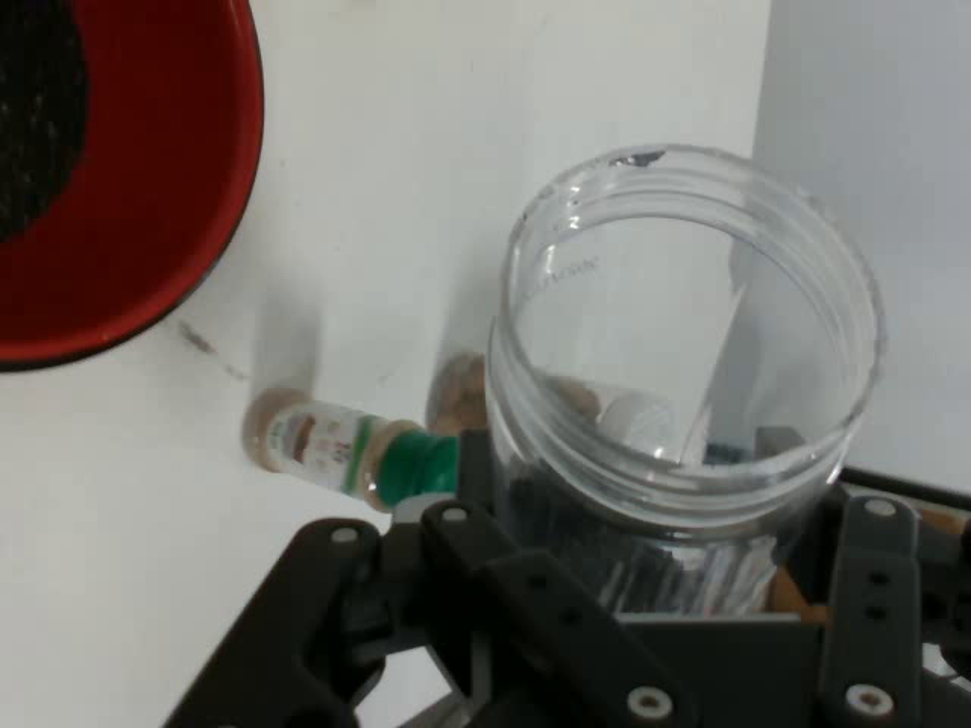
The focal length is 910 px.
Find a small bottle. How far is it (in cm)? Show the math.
Pixel: (380, 461)
Edges: (338, 490), (363, 413)
Size in pixels = √((363 − 338)² + (490 − 413)²) = 81 px
Actual size ≈ 3.2 cm
Depth = focal length × actual size ÷ size in pixels = 910 × 3.2 ÷ 81 = 36.0 cm
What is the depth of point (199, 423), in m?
0.376
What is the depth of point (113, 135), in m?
0.306
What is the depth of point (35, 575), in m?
0.330
